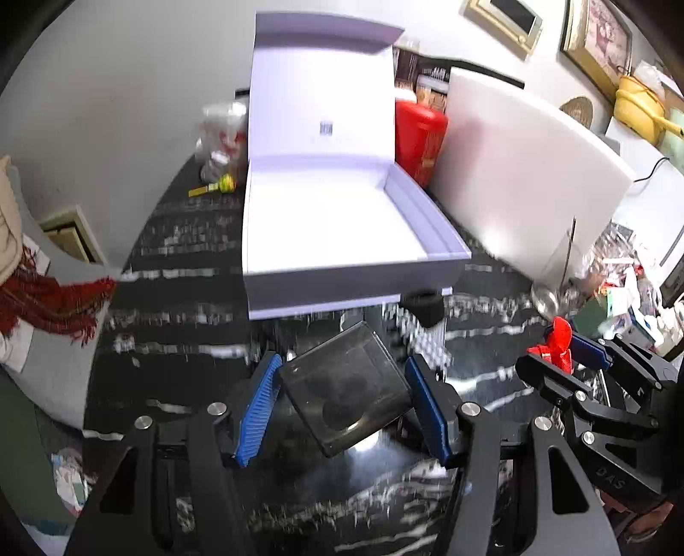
Operator: What's the depth of the dark smoky plastic box at (346,389) in this frame? Tell me briefly.
Robot: Roughly 3.8 in.
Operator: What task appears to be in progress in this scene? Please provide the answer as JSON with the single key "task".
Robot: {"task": "holding a dark translucent case in front of an open box, possibly to place it inside"}
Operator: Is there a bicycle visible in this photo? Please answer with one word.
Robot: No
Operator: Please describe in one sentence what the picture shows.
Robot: A gripper with blue pads holds a dark, translucent case above a black marble-patterned table, on which an open white and lavender box stands among various household items.
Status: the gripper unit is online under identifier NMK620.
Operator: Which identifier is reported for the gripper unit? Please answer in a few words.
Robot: NMK620
Operator: Checking: how far is the white board at (526,180) from my camera right now? Tell me briefly.
Robot: 10.6 in.
